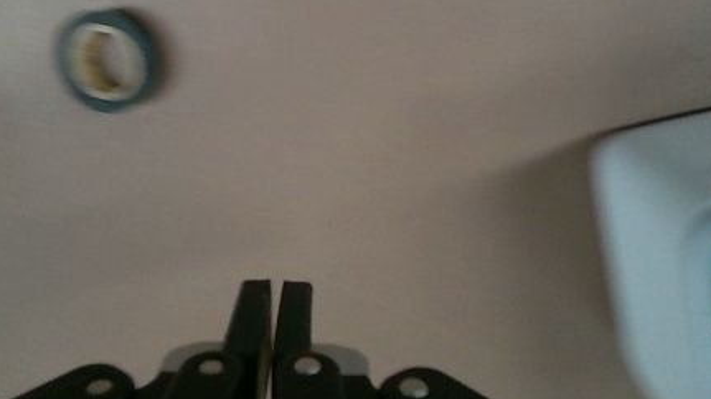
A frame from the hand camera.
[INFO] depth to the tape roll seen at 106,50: 33.6cm
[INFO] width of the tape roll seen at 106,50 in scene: 5.3cm
